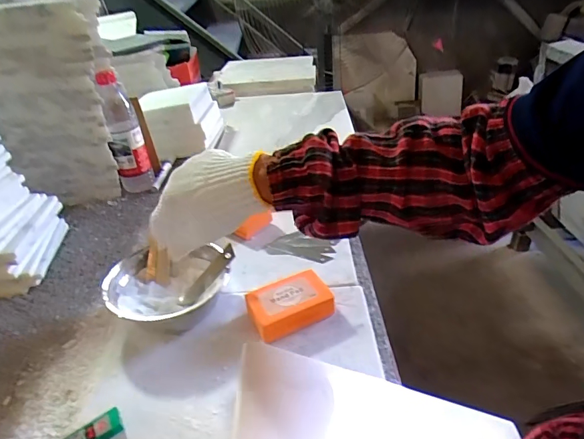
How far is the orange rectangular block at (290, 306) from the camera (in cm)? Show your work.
Edges: (252, 321), (328, 287)
Real size: about 9.9 cm
Size in the image = sqrt((328 - 252)^2 + (321 - 287)^2) = 83 px
Focal length: about 420 px
Distance = focal length * real size / size in the image = 420 * 9.9 / 83 = 50.1 cm
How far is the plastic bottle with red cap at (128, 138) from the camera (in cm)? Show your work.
Edges: (105, 68), (141, 192)
Real size: about 24.3 cm
Size in the image = sqrt((141 - 105)^2 + (192 - 68)^2) = 129 px
Distance = focal length * real size / size in the image = 420 * 24.3 / 129 = 79.1 cm
